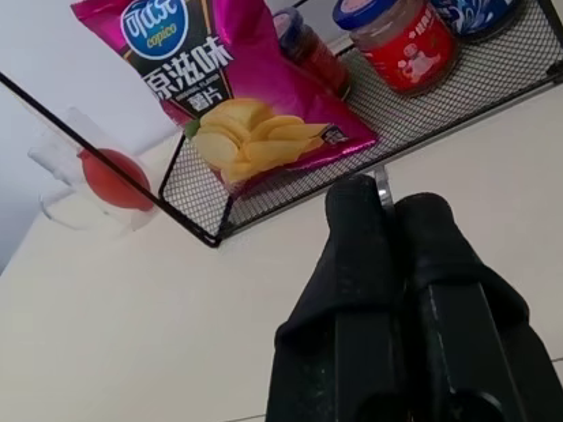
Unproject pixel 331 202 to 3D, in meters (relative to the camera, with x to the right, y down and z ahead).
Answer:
(0.009, -0.002, 0.091)

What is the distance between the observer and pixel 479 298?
0.212 ft

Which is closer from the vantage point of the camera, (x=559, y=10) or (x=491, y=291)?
(x=491, y=291)

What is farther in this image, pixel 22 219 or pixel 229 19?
pixel 22 219

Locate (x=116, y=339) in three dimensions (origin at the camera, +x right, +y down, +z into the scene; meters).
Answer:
(-0.135, 0.106, 0.461)

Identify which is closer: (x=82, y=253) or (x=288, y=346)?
(x=288, y=346)

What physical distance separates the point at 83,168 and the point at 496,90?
15.54 inches

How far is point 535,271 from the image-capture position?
24.1cm

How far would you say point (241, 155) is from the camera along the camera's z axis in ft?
1.273

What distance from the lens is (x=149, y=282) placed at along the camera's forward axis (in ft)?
1.592

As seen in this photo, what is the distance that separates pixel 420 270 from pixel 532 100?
282 mm

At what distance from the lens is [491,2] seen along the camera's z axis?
343mm

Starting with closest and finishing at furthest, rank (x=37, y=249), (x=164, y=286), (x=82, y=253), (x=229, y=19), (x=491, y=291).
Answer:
(x=491, y=291)
(x=229, y=19)
(x=164, y=286)
(x=82, y=253)
(x=37, y=249)

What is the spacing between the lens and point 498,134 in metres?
0.310

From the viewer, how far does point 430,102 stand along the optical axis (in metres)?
0.369

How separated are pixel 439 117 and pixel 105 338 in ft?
1.084

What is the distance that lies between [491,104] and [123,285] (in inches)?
14.35

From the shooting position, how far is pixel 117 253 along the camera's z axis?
56.8 centimetres

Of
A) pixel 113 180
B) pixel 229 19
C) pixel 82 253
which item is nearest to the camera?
pixel 229 19

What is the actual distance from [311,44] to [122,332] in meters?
0.284

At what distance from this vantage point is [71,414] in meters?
0.433

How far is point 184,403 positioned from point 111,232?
31.6cm

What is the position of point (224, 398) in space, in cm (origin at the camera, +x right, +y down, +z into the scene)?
(-3.3, 11.1, 32.9)
